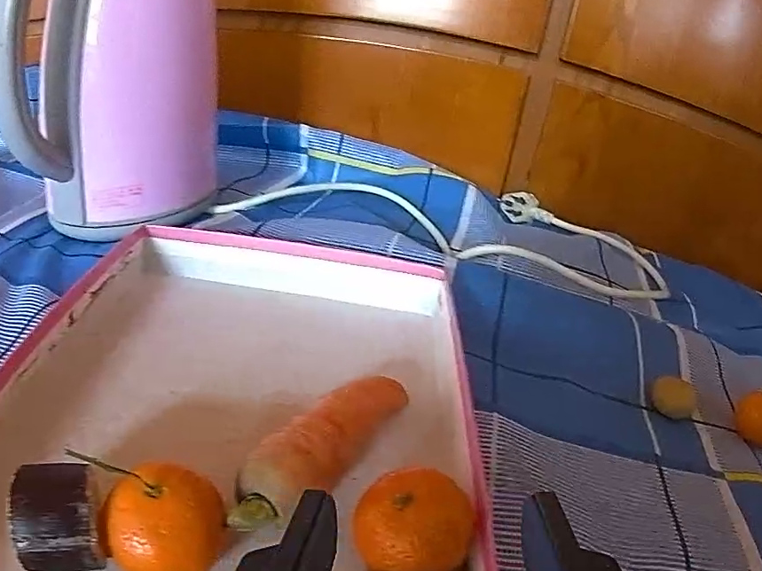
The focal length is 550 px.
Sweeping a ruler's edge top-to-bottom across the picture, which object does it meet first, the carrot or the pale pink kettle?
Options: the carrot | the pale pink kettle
the pale pink kettle
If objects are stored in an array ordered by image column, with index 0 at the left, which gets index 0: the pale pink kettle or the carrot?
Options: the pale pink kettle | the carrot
the pale pink kettle
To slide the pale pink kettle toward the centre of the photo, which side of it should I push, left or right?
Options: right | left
left
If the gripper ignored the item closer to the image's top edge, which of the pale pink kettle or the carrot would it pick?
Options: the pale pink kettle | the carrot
the carrot
